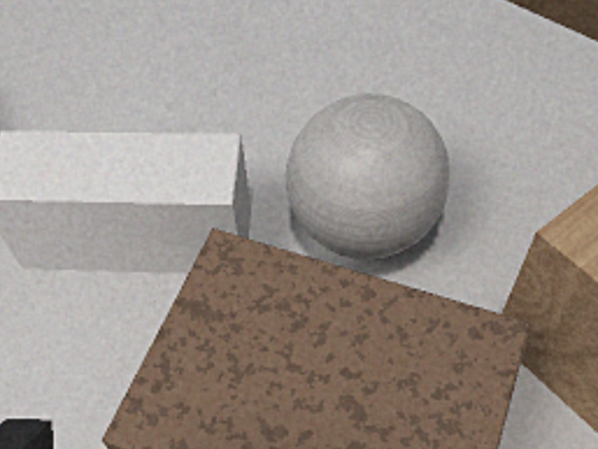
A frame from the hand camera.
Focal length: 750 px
**Find the distance between the spot at pixel (292, 233) and the camera.
A. 559 mm
B. 2085 mm
C. 1079 mm
D. 289 mm**
D.

**Find the distance between the box at (324, 410) and the camera.
A. 298 mm
B. 202 mm
C. 440 mm**
B.

**Find the distance between the spot at pixel (312, 217) and the camera.
A. 538 mm
B. 252 mm**
B.

